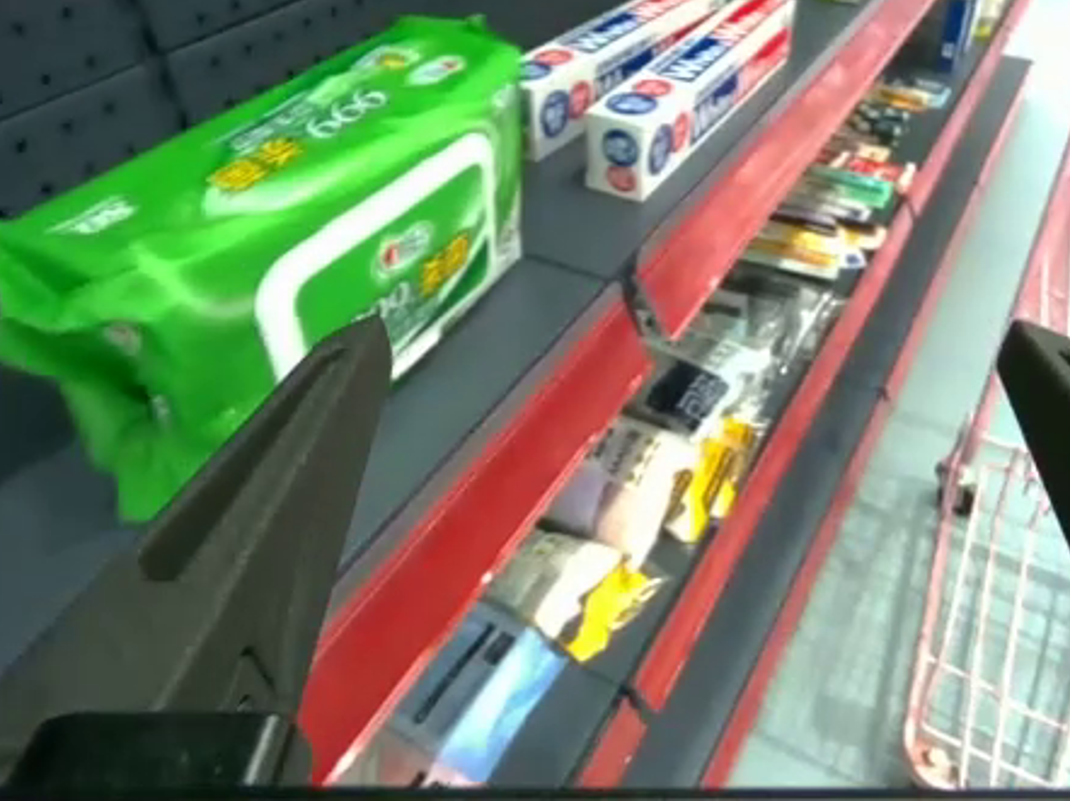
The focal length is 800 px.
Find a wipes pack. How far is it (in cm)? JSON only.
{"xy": [265, 245], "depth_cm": 23.8}
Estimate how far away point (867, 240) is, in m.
1.12
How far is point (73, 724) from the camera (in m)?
0.06
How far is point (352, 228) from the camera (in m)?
0.26
